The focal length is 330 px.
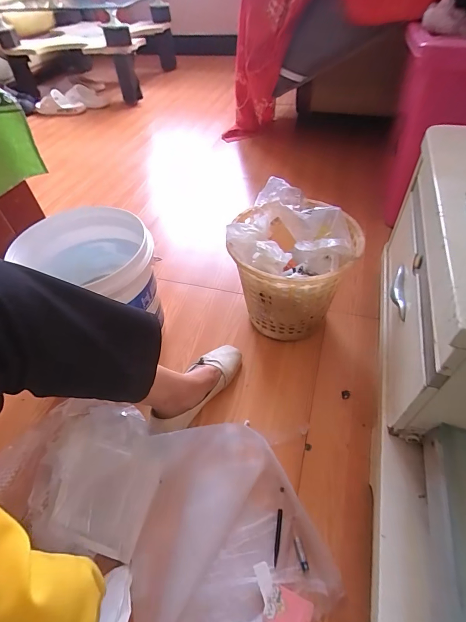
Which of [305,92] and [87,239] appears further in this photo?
[305,92]

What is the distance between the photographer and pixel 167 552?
51.9cm

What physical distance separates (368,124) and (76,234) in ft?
3.951

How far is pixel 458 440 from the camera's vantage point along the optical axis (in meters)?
0.438

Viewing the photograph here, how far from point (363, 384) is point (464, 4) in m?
0.899

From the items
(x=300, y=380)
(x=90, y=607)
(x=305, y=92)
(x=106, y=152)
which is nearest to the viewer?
(x=90, y=607)

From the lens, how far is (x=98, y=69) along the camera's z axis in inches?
83.62

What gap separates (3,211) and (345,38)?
1046 millimetres

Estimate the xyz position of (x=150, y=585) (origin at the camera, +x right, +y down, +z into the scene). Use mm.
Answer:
(-124, 411, 495)

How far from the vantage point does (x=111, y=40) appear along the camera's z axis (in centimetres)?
170.8

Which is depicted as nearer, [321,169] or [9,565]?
[9,565]

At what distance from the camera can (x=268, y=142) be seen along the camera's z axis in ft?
4.786

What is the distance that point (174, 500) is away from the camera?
1.840 feet

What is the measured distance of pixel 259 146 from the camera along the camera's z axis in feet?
4.750

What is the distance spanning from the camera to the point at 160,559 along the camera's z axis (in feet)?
1.687

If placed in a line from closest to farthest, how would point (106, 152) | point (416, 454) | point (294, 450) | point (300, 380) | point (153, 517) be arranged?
point (416, 454) < point (153, 517) < point (294, 450) < point (300, 380) < point (106, 152)

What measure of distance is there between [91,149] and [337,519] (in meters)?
1.739

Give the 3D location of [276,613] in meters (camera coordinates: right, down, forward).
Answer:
(0.061, 0.418, 0.458)

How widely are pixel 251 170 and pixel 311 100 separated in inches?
14.46

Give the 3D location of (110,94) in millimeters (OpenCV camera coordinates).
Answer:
(-743, -1314, 2013)

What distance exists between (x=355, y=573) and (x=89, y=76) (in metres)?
2.749

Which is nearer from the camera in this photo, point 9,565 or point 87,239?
point 9,565

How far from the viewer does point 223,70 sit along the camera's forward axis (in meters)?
1.984
